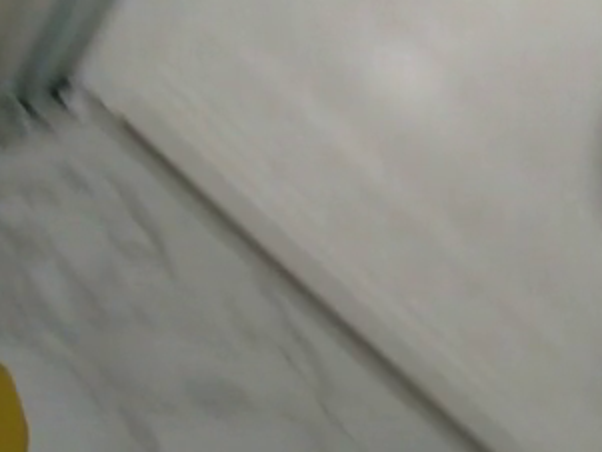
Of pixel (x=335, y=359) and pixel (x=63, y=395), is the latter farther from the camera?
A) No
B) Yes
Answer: A
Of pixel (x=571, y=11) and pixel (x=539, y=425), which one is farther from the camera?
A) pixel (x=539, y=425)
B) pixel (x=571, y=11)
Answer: A
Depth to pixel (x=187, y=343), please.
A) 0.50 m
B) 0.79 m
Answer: A
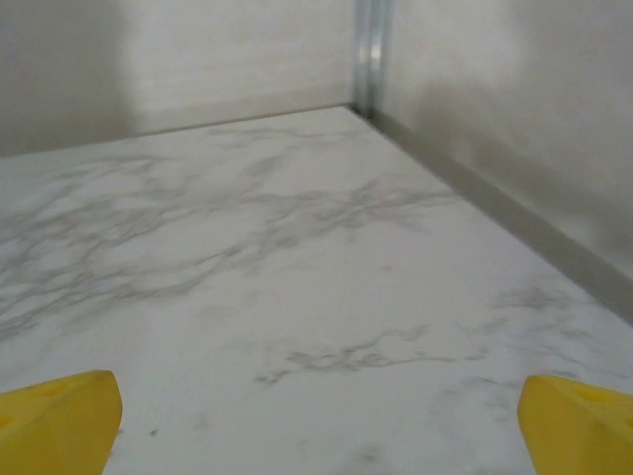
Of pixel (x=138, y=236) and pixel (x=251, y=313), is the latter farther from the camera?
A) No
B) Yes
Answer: A
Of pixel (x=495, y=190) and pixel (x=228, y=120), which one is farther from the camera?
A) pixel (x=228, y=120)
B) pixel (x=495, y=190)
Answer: A
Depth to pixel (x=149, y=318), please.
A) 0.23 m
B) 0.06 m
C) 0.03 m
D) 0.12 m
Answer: A
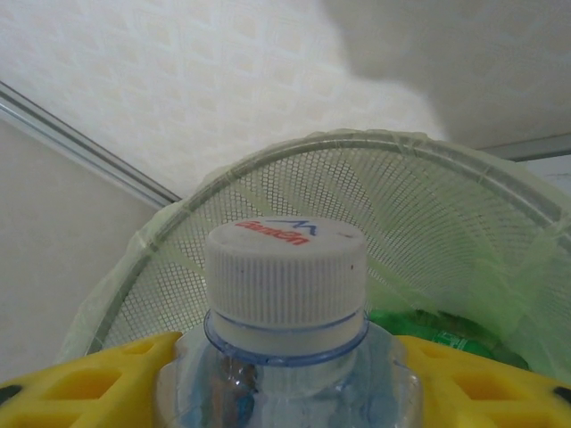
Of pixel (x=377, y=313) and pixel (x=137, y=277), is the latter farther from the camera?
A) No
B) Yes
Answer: A
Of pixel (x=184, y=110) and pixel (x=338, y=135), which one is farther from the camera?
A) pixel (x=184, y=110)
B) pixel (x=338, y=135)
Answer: A
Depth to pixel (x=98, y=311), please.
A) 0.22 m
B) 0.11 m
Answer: A
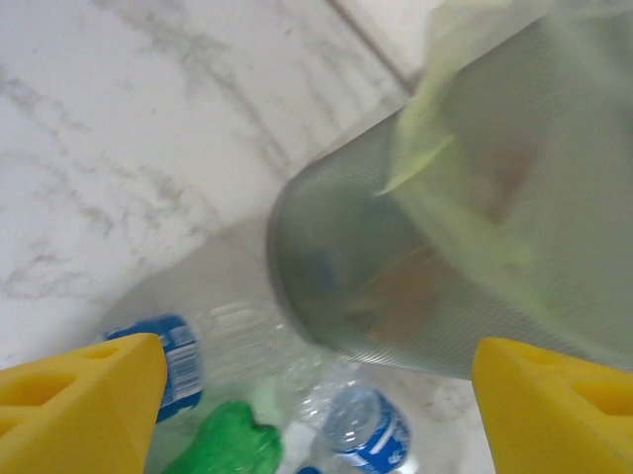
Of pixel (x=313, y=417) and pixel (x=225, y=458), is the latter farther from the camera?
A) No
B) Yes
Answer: A
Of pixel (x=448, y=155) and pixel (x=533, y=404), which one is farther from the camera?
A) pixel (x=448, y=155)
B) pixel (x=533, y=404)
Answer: A
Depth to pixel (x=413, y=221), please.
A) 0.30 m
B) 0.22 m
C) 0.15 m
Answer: B
